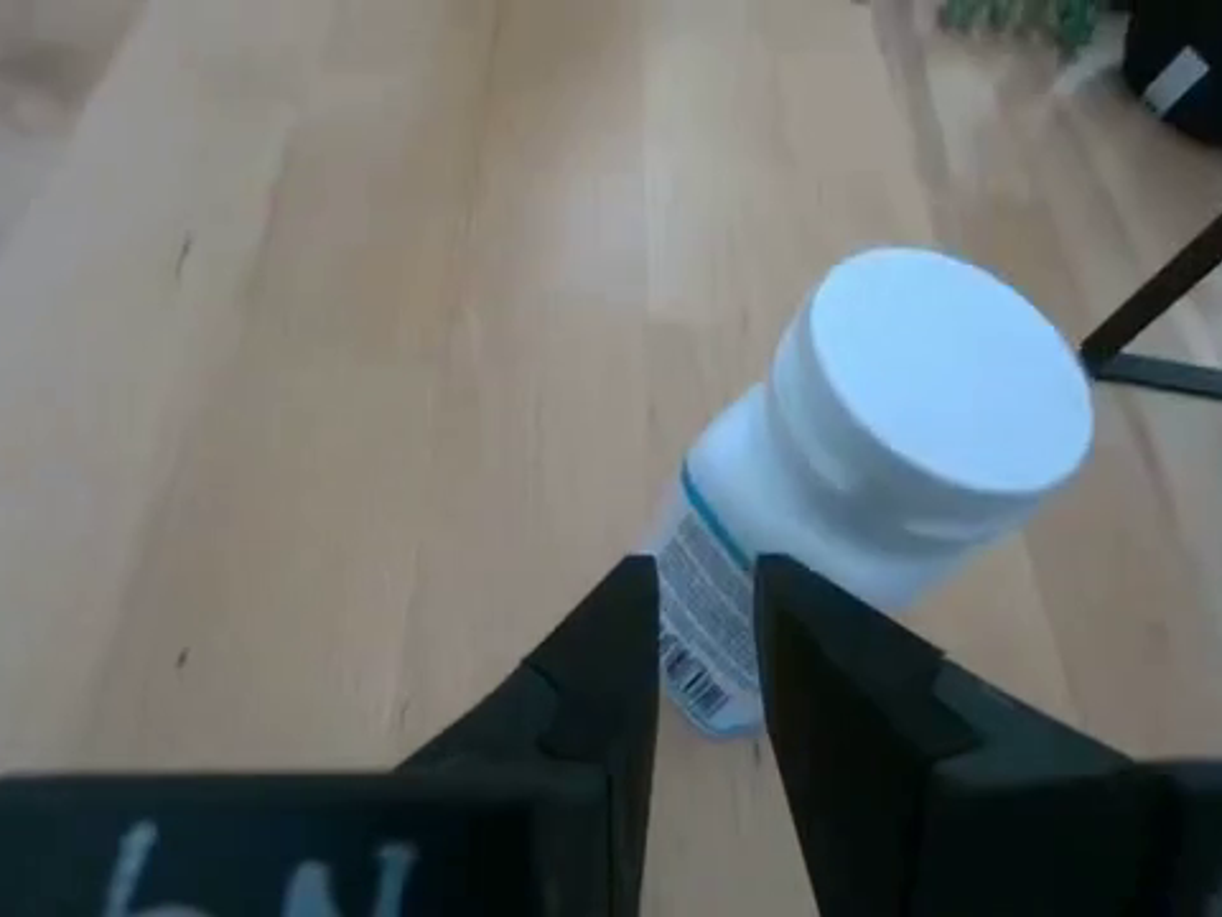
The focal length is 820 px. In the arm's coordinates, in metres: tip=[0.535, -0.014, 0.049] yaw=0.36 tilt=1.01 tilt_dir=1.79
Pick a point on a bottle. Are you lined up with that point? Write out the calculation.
Bottle: pixel (902, 485)
Spot straight below the gripper: (721, 587)
Gap right in the picture ≈ 0.015 m
Gap up in the picture ≈ 0.003 m
Picture right, in the arm's axes = (cos(yaw), sin(yaw)) = (cos(0.36), sin(0.36)) = (0.936, 0.352)
Picture up, in the arm's axes = (-sin(yaw), cos(yaw)) = (-0.352, 0.936)
Move = gap right × picture right + gap up × picture up = 0.015 × (0.936, 0.352) + 0.003 × (-0.352, 0.936) = (0.013, 0.008) m
New position = tip + move = (0.535, -0.014) + (0.013, 0.008) = (0.548, -0.006) m
Length of the move = √(0.013² + 0.008²) = 0.015 m
Lined up (within 0.02 m)? 0.015 < 0.02, so yes
